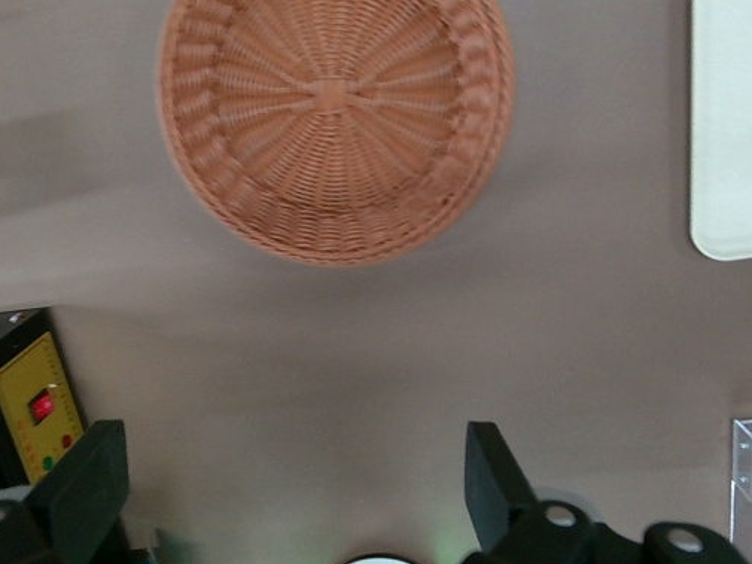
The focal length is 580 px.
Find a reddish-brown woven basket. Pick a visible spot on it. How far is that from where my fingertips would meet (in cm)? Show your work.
Where the fingertips would meet: pixel (300, 430), depth ~ 16.3 cm
Reddish-brown woven basket: pixel (337, 78), depth ~ 50.9 cm
Forward = object depth - fingertip depth = 50.9 - 16.3 = 34.6 cm
Right of the fingertips ~ 0.7 cm
Down from the fingertips ~ -20.0 cm
Straight-line distance = sqrt(forward**2 + right**2 + down**2) = sqrt(34.6**2 + 0.7**2 + (-20.0)**2) = 40.0 cm
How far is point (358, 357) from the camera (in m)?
0.605
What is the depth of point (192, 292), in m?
0.597
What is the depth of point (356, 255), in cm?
51.3
